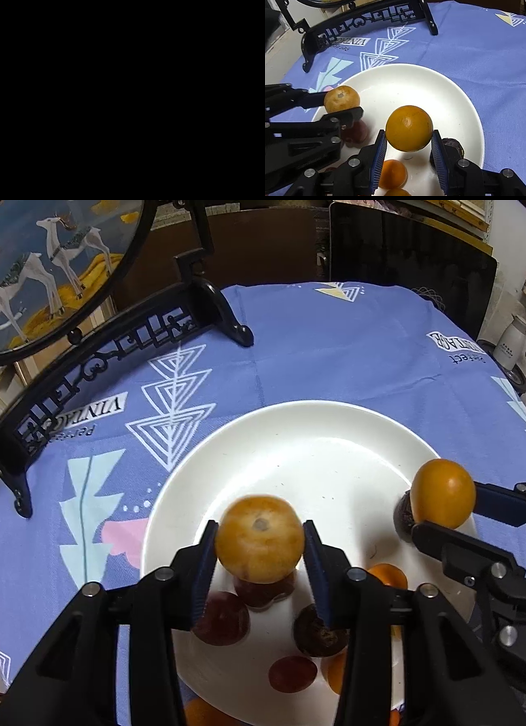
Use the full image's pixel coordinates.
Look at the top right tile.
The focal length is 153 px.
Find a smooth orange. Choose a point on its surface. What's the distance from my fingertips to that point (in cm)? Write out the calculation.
Where the fingertips would meet: pixel (410, 137), depth ≈ 12.9 cm
Smooth orange: pixel (409, 128), depth ≈ 10.0 cm
Forward = object depth − fingertip depth = 10.0 − 12.9 = -2.9 cm
Right of the fingertips ≈ -0.1 cm
Down from the fingertips ≈ -1.5 cm
Straight-line distance = √(forward² + right² + down²) = √((-2.9)² + (-0.1)² + (-1.5)²) = 3.3 cm
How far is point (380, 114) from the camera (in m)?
0.233
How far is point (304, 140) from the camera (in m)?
0.081
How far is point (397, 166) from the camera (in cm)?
15.5
